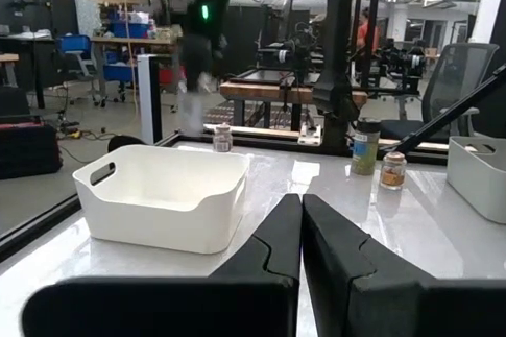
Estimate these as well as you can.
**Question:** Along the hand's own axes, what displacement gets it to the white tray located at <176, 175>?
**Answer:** Left by 151 millimetres, down by 146 millimetres and forward by 355 millimetres

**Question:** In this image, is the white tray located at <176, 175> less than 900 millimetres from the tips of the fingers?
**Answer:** Yes

